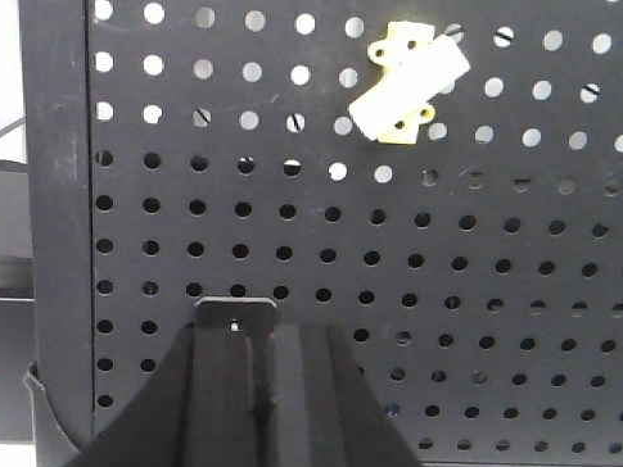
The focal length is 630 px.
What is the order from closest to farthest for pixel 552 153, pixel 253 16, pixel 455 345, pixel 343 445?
pixel 343 445
pixel 253 16
pixel 552 153
pixel 455 345

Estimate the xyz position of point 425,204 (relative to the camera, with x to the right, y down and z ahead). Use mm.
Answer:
(39, -10, 223)

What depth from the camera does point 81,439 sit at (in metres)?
0.242

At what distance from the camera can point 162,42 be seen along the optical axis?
0.194 m

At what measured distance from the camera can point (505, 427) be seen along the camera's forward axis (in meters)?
0.262

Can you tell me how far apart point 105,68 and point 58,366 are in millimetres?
111

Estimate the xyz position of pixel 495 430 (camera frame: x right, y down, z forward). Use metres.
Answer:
(0.072, 0.078, 0.262)

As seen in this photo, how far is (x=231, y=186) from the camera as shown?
21.4 cm

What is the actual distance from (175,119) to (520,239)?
0.127m

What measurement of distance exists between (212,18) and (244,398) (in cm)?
14.1

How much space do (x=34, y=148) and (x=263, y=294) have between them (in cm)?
9.4

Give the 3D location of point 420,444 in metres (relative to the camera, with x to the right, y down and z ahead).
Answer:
(0.043, 0.085, 0.264)

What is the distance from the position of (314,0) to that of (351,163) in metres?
0.054

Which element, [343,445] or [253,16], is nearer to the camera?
[343,445]

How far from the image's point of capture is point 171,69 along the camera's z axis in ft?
0.648

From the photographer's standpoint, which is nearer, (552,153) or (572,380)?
(552,153)

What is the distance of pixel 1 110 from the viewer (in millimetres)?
895

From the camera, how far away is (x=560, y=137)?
22.0 centimetres

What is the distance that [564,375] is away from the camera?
0.256m

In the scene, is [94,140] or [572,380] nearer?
[94,140]

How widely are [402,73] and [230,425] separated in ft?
0.450

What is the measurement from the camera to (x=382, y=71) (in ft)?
0.671

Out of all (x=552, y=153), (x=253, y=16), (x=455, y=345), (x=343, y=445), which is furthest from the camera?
(x=455, y=345)
